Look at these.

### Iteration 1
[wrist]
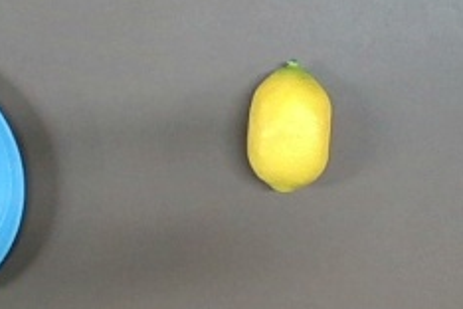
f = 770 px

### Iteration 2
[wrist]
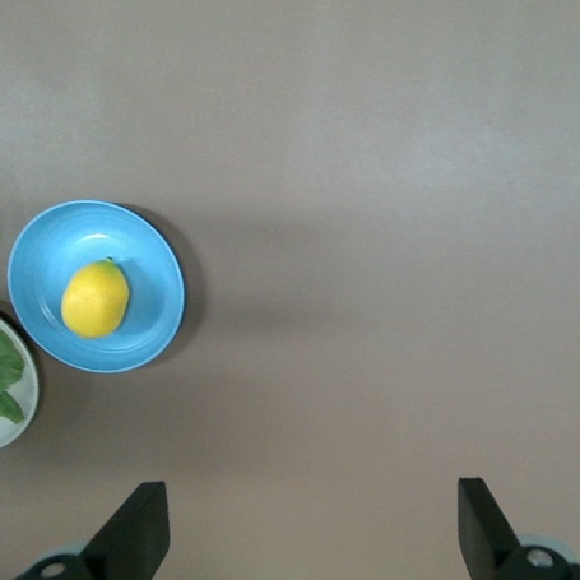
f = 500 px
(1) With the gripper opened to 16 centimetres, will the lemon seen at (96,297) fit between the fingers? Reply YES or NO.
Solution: YES
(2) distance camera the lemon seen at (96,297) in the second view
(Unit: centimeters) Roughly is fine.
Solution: 52 centimetres
